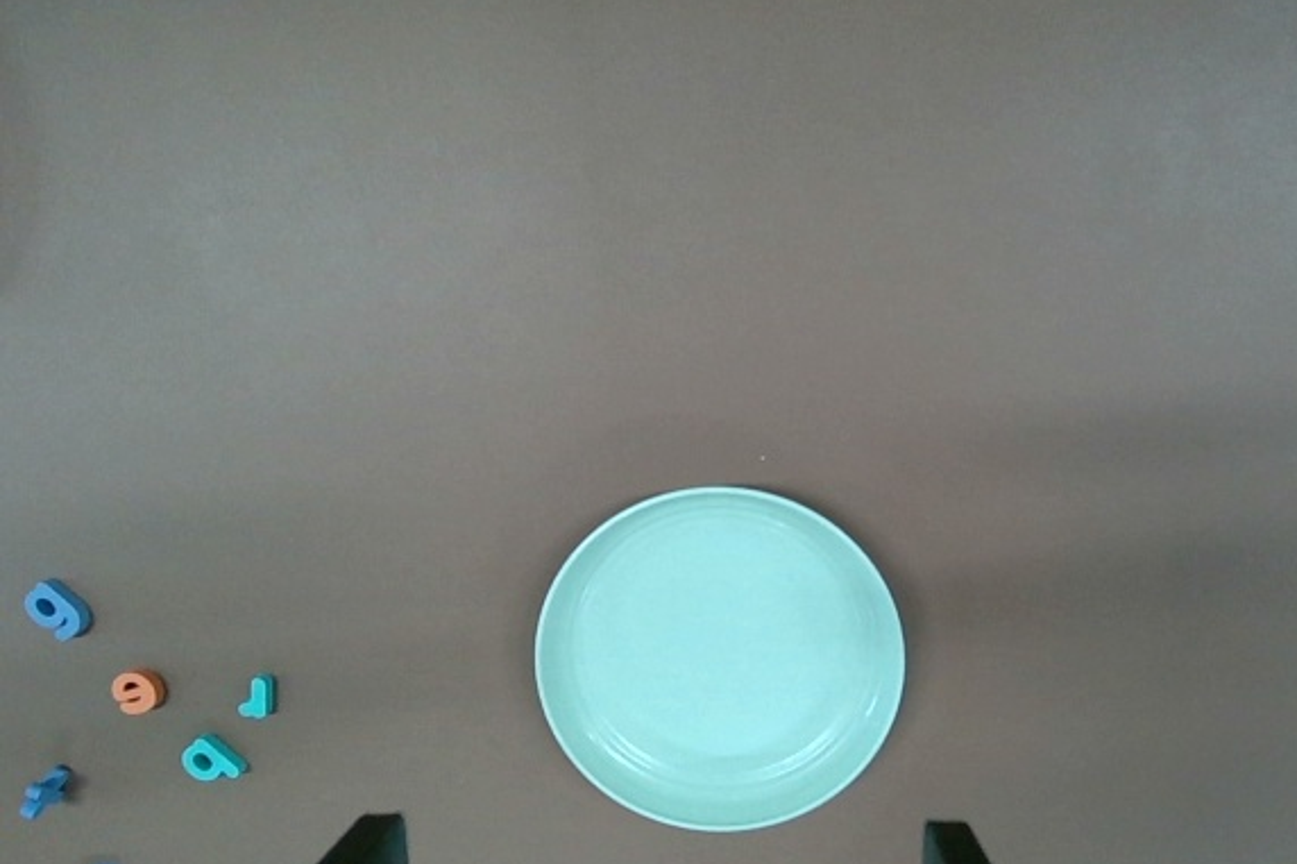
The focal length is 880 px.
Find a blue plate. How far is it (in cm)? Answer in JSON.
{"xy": [722, 663], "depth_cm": 49.4}
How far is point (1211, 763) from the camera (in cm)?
50.3
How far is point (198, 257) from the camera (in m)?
0.451
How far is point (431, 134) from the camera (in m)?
0.433
